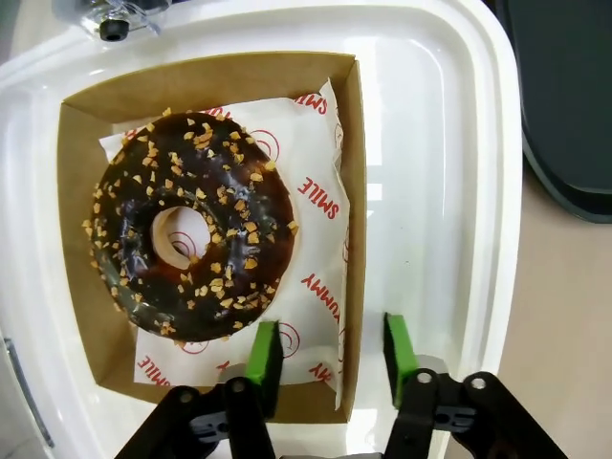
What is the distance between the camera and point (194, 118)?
122 mm

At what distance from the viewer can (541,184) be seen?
131 mm

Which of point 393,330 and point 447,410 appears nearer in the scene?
point 447,410

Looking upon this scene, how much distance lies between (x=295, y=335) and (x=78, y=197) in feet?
0.395

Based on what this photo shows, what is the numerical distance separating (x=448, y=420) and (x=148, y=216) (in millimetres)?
128

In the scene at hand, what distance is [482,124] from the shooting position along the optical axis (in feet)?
0.397

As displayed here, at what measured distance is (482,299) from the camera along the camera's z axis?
13.2 cm

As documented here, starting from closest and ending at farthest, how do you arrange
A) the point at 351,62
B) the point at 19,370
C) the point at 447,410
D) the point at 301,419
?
the point at 447,410 < the point at 351,62 < the point at 301,419 < the point at 19,370

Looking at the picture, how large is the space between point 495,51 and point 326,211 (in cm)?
9.8

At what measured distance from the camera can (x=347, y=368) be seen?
0.136 meters

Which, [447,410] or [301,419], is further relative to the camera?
[301,419]

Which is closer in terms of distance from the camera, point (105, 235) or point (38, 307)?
point (105, 235)

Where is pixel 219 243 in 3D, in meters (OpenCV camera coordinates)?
(-0.030, 0.003, 0.119)

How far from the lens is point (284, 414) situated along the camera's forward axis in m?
0.137

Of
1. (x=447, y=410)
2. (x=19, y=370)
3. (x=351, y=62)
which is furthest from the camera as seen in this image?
(x=19, y=370)

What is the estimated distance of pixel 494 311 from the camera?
0.420ft

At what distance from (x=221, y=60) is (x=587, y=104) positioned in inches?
6.95

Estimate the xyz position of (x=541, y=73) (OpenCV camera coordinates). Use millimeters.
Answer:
(114, -78, 127)

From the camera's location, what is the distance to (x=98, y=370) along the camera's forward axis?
0.144 meters

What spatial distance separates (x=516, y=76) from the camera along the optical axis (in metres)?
0.110

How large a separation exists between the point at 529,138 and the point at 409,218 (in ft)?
0.227

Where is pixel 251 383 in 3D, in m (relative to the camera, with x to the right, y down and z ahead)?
(-0.017, 0.046, 0.100)

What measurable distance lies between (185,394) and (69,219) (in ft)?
0.323
